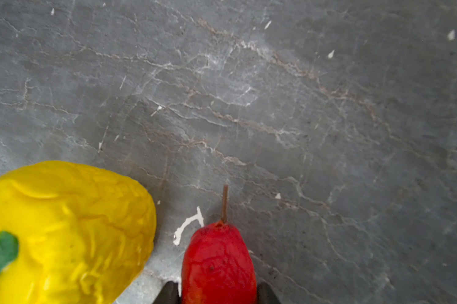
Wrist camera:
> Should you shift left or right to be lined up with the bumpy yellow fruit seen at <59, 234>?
Confirmed: left.
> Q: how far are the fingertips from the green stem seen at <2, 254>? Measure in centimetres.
The fingertips are 7.9 cm from the green stem seen at <2, 254>.
